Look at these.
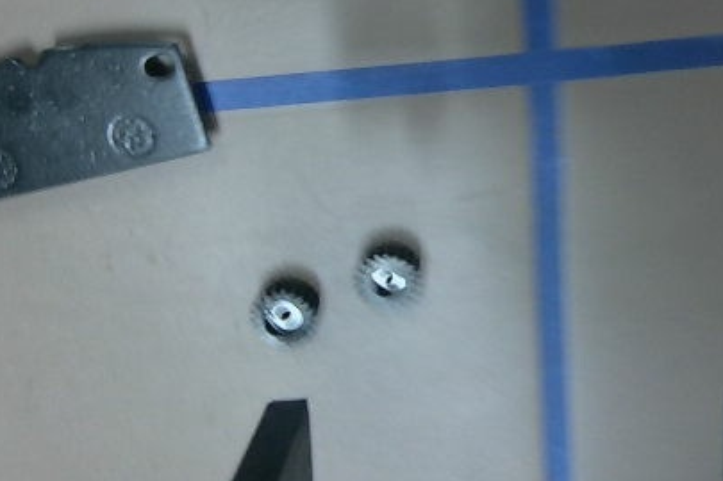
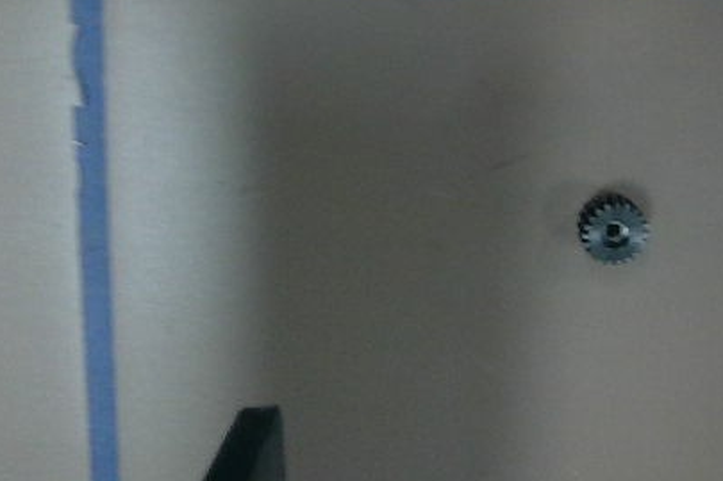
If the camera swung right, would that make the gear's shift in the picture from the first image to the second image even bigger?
no

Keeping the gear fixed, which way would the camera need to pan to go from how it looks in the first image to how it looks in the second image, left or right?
left

